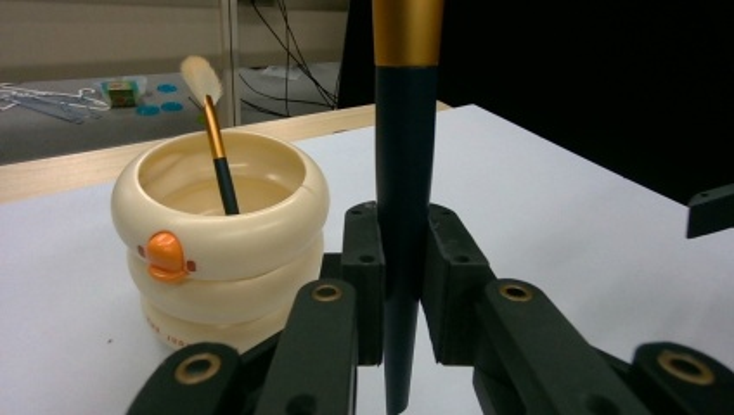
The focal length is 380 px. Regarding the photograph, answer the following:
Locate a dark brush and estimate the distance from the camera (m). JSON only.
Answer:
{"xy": [407, 197], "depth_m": 0.076}

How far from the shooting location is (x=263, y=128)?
0.486m

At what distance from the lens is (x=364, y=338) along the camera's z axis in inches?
3.01

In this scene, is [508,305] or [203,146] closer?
[508,305]

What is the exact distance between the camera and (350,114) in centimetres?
55.6

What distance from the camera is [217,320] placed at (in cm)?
18.0

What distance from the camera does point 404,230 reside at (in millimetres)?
82

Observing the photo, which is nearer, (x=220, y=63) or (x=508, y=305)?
(x=508, y=305)

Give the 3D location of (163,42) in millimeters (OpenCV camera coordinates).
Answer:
(-744, -607, 1366)

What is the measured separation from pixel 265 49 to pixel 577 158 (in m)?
1.445

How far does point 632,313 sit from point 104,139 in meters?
1.884

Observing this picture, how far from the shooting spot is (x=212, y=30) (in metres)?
1.435

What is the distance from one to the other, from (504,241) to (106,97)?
2.113 meters

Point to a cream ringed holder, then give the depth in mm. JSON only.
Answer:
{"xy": [218, 236], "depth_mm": 154}

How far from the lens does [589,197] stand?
423 mm

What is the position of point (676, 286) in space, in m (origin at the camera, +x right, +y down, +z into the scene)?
(0.268, 0.068, 0.323)

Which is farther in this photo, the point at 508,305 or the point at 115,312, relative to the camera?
the point at 115,312

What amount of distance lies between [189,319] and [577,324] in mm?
258

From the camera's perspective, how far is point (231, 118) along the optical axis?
168.7 centimetres
